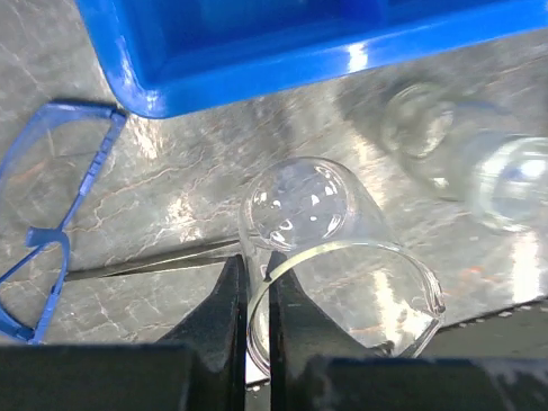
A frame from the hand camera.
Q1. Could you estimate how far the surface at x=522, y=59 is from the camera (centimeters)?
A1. 22.8 centimeters

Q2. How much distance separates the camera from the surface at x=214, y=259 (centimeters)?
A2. 25.3 centimeters

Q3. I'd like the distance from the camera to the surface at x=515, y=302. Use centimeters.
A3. 29.7 centimeters

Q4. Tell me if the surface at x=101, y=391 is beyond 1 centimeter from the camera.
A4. Yes

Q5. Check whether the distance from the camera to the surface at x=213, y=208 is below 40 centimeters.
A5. Yes

